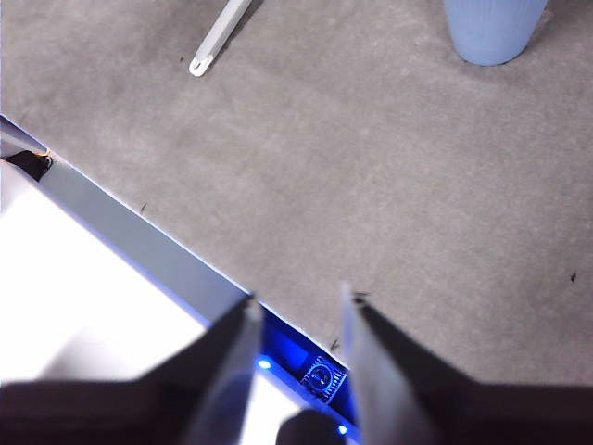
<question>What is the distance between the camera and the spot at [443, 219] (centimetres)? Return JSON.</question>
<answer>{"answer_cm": 30.5}</answer>
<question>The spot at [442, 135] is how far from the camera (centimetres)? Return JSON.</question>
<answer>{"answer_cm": 32.1}</answer>
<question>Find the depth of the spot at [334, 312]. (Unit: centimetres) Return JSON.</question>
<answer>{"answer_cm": 31.1}</answer>
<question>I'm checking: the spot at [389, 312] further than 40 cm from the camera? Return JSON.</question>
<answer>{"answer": false}</answer>
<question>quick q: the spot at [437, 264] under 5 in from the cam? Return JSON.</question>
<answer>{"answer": false}</answer>
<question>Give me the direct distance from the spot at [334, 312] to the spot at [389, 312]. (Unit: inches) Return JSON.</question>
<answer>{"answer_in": 1.6}</answer>
